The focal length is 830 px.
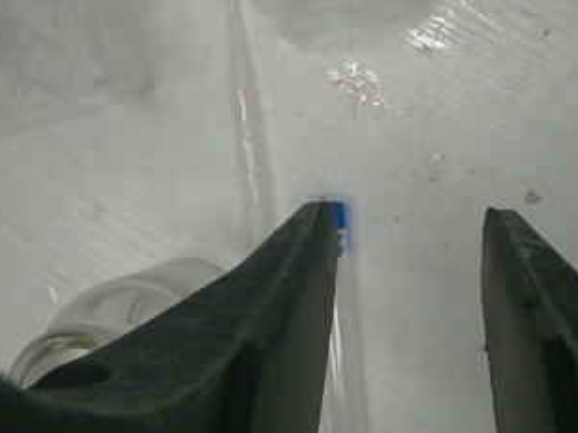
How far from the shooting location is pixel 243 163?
0.270 metres

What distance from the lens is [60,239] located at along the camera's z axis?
0.283 metres

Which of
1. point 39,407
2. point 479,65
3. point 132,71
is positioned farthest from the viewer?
point 132,71

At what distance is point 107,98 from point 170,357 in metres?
0.205

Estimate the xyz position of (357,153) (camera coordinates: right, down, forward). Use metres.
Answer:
(0.022, -0.020, 0.263)

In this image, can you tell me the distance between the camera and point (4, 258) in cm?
28.7

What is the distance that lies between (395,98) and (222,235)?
71 mm

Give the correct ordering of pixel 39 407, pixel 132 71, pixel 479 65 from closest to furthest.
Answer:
pixel 39 407 → pixel 479 65 → pixel 132 71

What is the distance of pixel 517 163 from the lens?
254 mm

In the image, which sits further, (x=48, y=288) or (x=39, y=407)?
(x=48, y=288)

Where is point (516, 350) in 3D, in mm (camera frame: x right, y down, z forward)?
(26, 15, 95)

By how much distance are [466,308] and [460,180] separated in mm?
40

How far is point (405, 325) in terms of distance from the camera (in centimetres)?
26.5

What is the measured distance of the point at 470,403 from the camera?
26.3 cm

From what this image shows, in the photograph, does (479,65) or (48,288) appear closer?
(479,65)

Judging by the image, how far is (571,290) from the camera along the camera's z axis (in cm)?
9.8

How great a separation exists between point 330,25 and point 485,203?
0.075 meters

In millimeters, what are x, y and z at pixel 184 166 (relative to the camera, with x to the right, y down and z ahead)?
(-32, -17, 274)

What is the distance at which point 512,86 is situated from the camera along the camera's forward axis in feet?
0.826

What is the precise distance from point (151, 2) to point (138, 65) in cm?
2.1

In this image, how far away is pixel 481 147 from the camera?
0.255 metres

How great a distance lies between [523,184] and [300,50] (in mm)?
83
